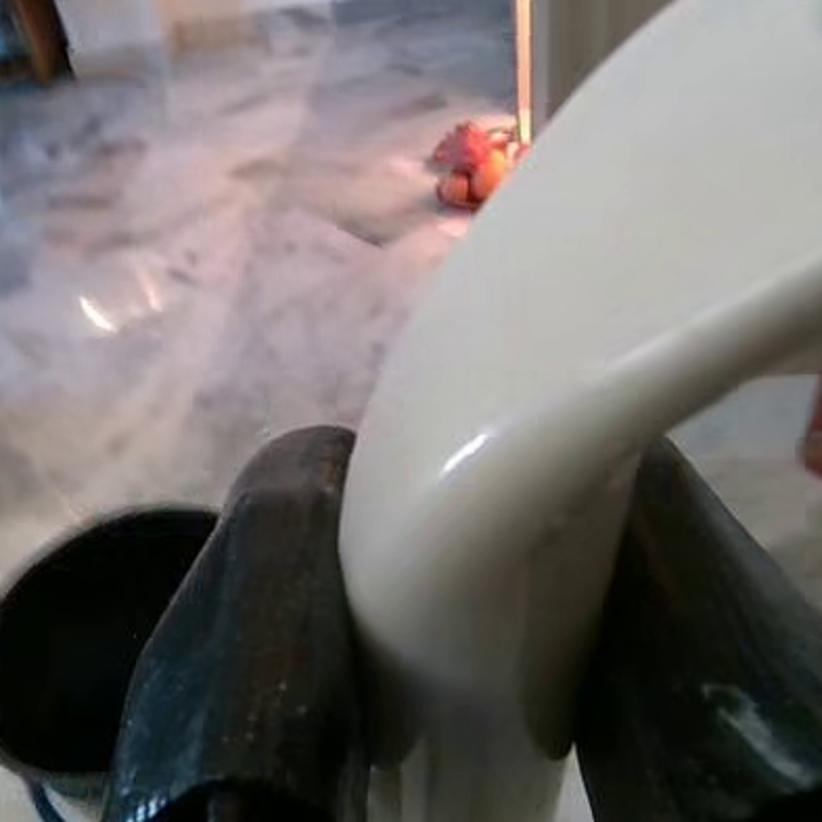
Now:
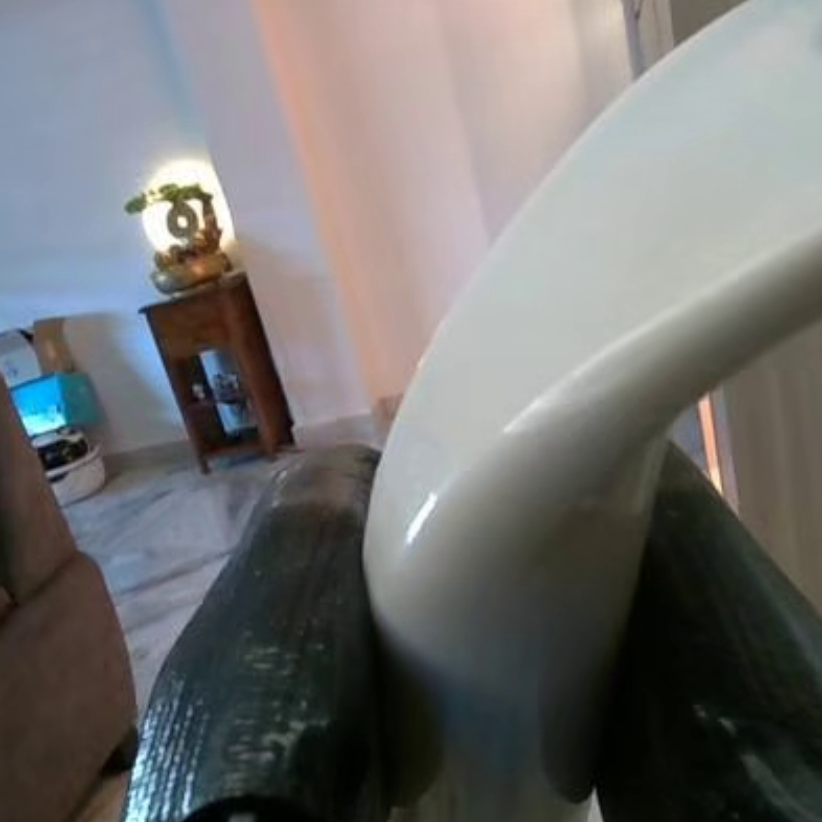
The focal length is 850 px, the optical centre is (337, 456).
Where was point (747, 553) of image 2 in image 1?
on the gripper
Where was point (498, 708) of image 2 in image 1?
on the gripper
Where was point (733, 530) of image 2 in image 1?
on the gripper
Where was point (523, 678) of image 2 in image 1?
on the gripper
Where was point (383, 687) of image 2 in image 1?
on the gripper
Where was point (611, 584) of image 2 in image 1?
on the gripper
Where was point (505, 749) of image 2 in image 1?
on the gripper
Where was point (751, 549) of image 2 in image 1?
on the gripper
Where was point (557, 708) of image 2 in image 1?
on the gripper
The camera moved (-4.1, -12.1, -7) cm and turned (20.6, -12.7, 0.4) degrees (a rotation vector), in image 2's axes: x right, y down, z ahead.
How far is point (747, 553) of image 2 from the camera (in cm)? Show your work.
In image 1: it moves with the camera, so can't triangulate
Depth by eye ≈ 6.6 cm
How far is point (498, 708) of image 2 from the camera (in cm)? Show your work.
In image 1: it moves with the camera, so can't triangulate
Depth by eye ≈ 6.3 cm
